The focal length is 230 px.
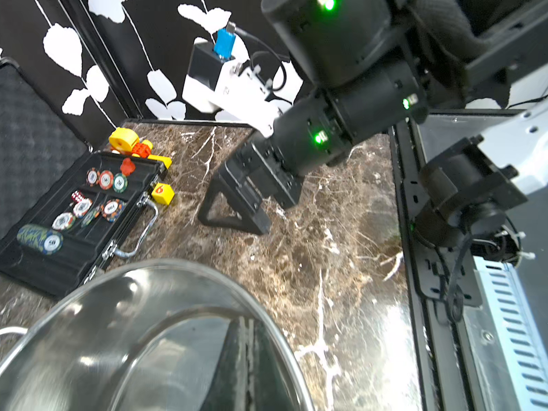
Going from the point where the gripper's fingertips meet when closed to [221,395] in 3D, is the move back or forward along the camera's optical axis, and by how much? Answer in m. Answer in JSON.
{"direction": "back", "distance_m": 0.036}

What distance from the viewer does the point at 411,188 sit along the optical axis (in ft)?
1.424

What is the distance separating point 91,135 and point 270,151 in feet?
2.055

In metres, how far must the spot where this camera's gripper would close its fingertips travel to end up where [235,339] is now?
0.014

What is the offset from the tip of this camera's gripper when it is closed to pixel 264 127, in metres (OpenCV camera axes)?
(0.002, -0.111, 0.100)

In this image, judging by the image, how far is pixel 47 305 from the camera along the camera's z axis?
345mm

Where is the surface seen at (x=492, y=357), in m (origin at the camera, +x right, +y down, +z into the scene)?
(0.256, 0.169, 0.310)

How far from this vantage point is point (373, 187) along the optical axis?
17.89 inches

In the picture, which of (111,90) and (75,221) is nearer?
(75,221)

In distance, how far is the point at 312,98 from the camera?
0.177m

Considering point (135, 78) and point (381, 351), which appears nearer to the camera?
point (381, 351)

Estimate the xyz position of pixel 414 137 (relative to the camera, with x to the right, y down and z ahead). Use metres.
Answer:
(0.285, -0.132, 0.510)

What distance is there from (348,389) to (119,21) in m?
0.792

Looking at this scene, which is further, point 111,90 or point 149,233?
point 111,90

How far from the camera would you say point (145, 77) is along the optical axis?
0.595m

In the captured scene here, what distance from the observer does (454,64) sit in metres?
0.131

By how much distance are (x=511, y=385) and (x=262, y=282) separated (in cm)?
30.2

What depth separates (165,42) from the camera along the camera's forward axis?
0.518 meters

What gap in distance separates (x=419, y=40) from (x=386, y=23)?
0.082 ft

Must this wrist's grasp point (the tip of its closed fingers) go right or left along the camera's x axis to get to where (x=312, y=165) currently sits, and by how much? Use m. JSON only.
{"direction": "right", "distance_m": 0.042}

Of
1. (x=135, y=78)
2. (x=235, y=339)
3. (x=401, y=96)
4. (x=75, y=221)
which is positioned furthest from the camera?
(x=135, y=78)

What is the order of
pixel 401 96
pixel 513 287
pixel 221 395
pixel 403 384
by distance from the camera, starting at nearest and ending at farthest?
pixel 221 395
pixel 401 96
pixel 403 384
pixel 513 287

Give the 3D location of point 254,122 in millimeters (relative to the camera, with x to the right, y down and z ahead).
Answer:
(-18, -68, 197)

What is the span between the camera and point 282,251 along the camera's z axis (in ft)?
1.287

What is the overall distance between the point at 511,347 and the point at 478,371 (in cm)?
5.1

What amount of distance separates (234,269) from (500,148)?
352mm

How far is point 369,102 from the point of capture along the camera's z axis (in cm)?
15.3
